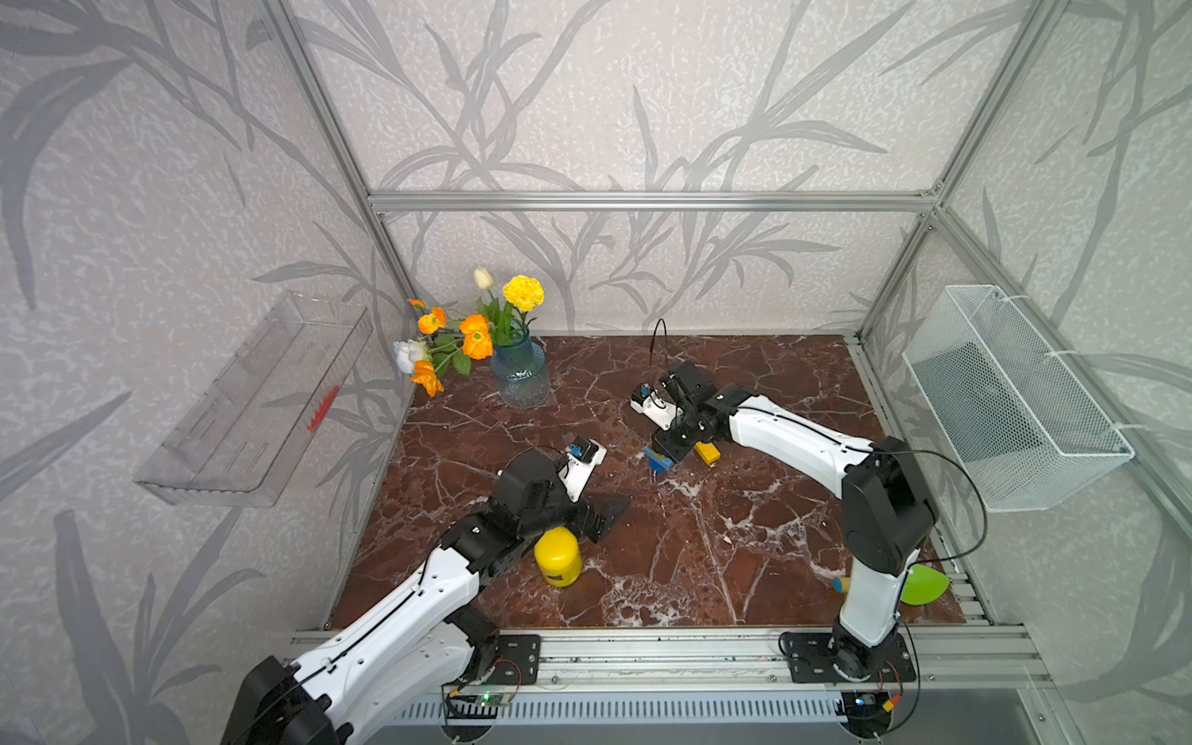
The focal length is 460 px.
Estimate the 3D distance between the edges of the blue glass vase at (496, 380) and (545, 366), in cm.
11.1
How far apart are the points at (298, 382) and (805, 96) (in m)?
1.039
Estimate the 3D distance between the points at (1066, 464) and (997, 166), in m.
0.563
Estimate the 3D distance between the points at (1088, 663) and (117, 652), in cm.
127.6
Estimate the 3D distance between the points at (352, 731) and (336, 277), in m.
0.766
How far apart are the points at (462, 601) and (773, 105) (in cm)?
94.9
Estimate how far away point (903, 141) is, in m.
0.889
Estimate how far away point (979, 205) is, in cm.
87.9
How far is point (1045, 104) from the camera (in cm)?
74.2
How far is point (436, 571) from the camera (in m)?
0.528
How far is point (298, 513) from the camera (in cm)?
79.5
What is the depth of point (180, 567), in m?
0.591
